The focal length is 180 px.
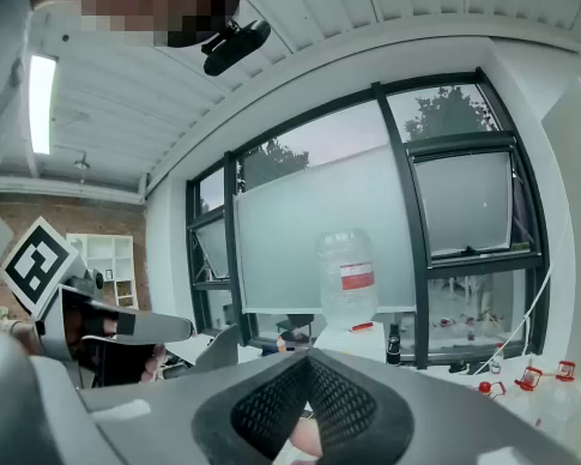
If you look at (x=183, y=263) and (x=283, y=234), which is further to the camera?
(x=183, y=263)

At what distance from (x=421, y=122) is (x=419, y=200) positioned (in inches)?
26.17

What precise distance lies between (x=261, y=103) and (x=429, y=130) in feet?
4.65

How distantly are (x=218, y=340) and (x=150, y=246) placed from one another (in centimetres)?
254.1

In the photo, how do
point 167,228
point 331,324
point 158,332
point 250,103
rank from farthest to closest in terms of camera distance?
point 167,228 → point 250,103 → point 331,324 → point 158,332

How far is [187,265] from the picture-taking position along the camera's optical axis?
7.756 feet

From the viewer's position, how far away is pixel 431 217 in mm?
1041

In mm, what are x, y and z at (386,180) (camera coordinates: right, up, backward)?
(677, 392, -1196)

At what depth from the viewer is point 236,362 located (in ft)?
4.11

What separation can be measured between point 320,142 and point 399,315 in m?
1.59

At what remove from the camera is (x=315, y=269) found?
1.44 m

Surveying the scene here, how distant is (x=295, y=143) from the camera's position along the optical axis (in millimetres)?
1698

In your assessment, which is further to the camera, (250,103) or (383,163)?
(250,103)

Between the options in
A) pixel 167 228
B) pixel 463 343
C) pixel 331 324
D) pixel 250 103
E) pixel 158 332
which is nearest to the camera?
pixel 158 332

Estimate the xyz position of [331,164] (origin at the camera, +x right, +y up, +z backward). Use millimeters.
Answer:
(326, 564, -1451)

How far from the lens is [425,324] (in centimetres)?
87.4

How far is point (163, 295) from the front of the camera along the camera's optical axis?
227.8 cm

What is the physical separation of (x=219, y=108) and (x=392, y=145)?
5.599ft

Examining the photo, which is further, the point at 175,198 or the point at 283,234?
the point at 175,198

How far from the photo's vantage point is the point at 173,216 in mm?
2347

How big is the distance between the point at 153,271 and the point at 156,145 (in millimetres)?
1862

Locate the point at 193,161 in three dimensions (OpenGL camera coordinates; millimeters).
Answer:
(-1271, 960, -2230)

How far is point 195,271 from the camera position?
2383mm
